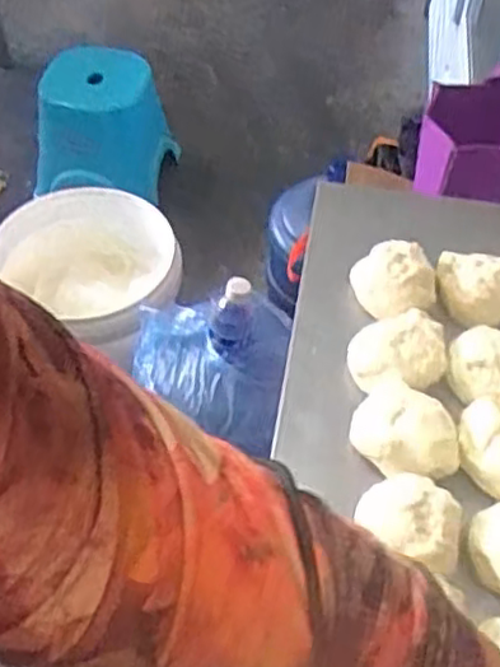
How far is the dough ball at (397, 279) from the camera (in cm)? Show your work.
Opposite edges: (348, 278), (435, 278)
Real size ≈ 7.2 cm
Size in the image = 435 - 348 = 87 px
Focal length ≈ 800 px
Depth = focal length × real size / size in the image = 800 × 7.2 / 87 = 66.2 cm
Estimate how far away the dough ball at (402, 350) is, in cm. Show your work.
Opposite edges: (346, 354), (447, 354)
Real size ≈ 7.9 cm
Size in the image = 447 - 346 = 101 px
Depth = focal length × real size / size in the image = 800 × 7.9 / 101 = 62.6 cm
